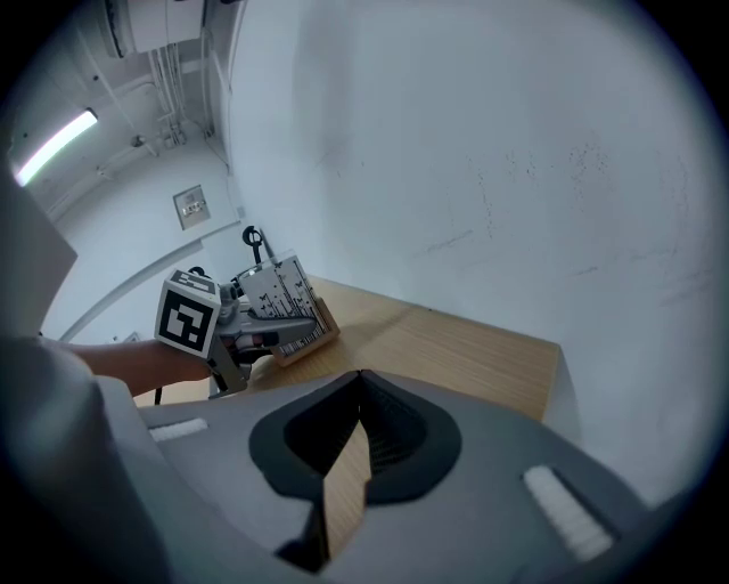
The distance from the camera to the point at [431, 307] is 25 cm.
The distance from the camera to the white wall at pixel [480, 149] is 11 cm.
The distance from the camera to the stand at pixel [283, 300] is 20 cm.
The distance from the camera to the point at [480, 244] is 16 cm.
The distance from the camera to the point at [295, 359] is 21 cm.
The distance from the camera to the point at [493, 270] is 15 cm.
